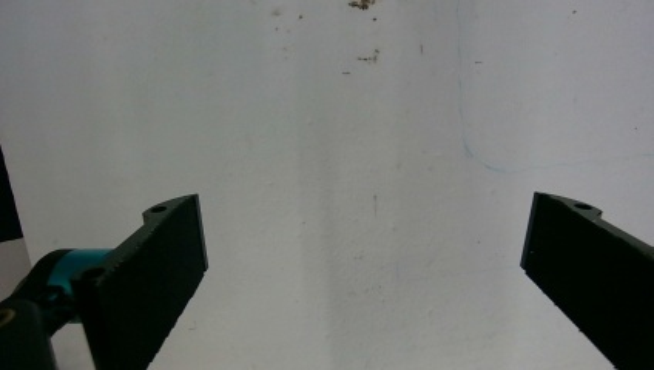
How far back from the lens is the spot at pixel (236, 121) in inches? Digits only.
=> 8.7
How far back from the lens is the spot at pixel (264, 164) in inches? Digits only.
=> 8.9
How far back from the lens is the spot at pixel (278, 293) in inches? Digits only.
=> 9.5
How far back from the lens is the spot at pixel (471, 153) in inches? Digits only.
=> 9.1
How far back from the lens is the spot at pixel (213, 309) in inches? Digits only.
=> 9.5
